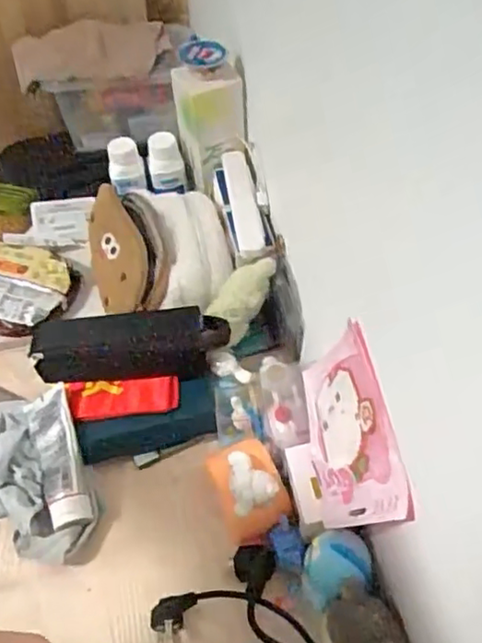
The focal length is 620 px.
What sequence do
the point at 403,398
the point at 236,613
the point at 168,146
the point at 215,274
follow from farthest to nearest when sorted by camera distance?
the point at 403,398 → the point at 168,146 → the point at 215,274 → the point at 236,613

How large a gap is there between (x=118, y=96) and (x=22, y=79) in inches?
7.18

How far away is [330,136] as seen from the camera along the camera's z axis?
0.79 metres

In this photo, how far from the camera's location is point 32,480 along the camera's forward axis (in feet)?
2.17

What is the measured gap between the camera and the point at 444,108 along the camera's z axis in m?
0.71

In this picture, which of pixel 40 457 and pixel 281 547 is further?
pixel 40 457

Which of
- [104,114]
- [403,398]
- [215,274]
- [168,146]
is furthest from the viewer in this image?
[104,114]

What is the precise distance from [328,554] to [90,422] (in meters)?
0.30

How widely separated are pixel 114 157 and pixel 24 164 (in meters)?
0.52

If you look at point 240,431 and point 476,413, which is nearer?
point 240,431

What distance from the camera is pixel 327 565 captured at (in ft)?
1.81

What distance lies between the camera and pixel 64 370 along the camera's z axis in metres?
0.72

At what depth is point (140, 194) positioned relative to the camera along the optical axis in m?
0.83

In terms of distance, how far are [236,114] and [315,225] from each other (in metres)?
0.20

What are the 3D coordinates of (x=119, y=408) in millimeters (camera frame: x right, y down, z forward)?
(-138, 99, 694)

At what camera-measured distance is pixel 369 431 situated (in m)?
0.51

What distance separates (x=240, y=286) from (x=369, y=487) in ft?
0.98

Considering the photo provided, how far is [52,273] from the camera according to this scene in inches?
31.56

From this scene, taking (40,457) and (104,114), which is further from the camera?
(104,114)

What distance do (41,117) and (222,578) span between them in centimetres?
92.5

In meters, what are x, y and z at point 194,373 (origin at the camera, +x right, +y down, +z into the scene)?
(-0.053, 0.060, 0.710)

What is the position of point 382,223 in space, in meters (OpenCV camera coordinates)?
(0.191, -0.133, 0.849)

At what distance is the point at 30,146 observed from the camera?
1.24 meters
